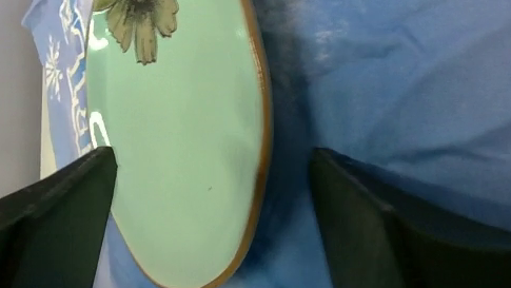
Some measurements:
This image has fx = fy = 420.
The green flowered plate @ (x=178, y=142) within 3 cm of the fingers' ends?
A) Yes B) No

B

